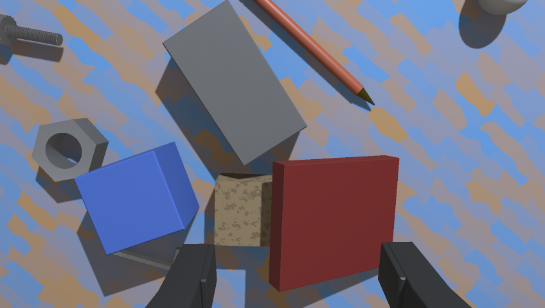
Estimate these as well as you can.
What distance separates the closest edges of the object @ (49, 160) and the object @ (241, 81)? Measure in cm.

8 cm

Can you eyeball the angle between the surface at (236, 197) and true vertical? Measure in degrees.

90°

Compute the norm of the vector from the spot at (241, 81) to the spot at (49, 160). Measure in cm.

14 cm

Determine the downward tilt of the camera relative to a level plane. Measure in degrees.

82°

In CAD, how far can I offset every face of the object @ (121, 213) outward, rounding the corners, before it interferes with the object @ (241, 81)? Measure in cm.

4 cm

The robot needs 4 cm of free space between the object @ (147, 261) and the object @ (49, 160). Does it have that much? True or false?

true

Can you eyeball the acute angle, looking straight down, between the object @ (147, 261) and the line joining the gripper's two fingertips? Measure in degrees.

17°

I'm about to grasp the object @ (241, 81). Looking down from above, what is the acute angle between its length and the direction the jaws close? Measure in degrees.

58°

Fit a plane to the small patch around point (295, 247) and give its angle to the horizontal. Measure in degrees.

29°

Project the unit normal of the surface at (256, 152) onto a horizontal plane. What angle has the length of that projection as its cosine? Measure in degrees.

90°

